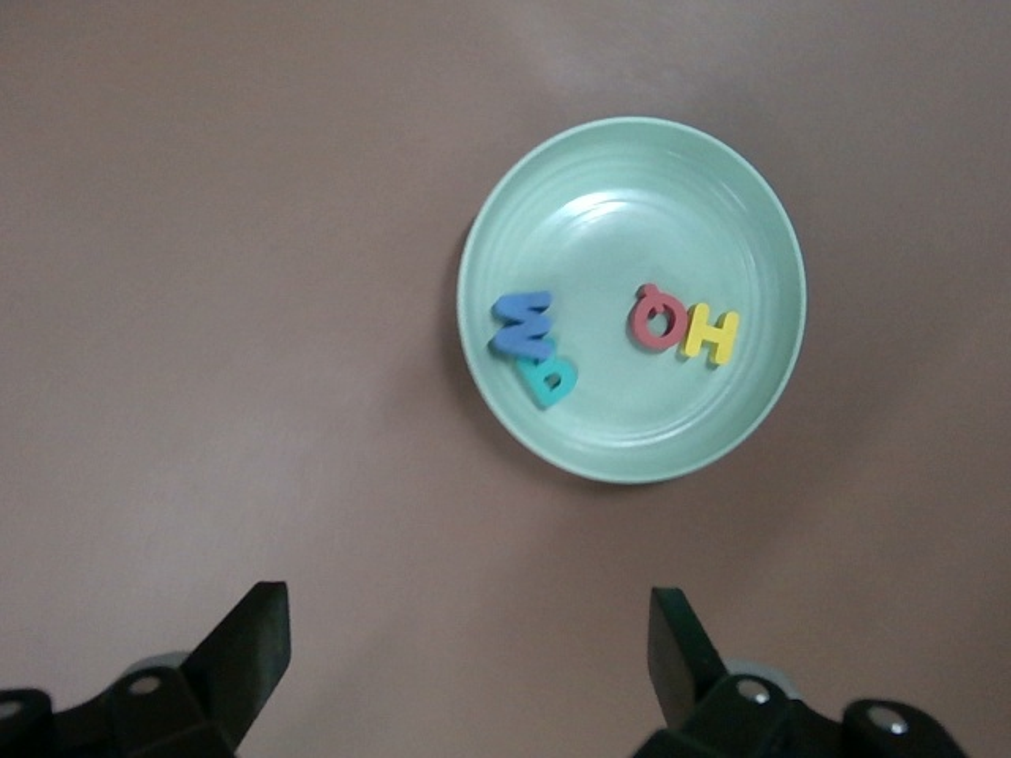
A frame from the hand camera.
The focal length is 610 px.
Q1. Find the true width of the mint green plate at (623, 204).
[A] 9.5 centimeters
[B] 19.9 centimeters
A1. [B]

